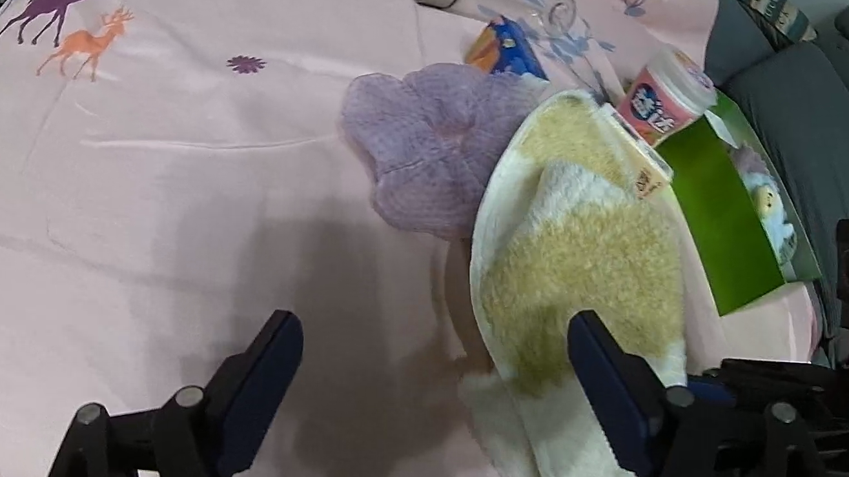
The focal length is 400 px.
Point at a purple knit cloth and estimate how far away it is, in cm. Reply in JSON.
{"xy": [432, 149], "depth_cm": 19.9}
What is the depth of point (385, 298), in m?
0.176
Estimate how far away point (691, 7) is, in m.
0.623
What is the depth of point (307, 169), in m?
0.195
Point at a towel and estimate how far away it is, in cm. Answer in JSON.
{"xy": [575, 266], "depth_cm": 13.6}
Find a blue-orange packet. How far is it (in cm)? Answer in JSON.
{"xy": [507, 49], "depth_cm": 25.4}
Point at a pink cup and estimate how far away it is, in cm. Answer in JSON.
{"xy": [664, 98], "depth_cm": 26.1}
